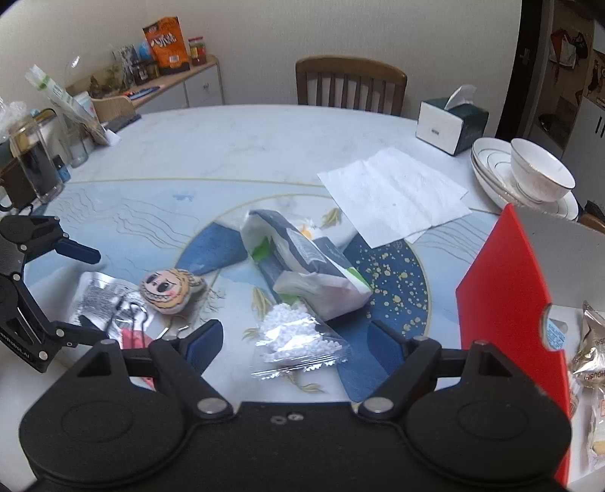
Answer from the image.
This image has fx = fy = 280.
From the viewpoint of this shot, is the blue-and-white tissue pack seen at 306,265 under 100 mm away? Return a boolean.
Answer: False
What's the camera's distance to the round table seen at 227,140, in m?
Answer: 0.451 m
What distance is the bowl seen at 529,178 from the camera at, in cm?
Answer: 25.9 cm
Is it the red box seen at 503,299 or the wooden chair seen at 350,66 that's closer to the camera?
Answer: The red box
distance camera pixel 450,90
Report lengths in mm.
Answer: 913 mm
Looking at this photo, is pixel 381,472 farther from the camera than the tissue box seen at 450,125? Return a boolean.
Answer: False
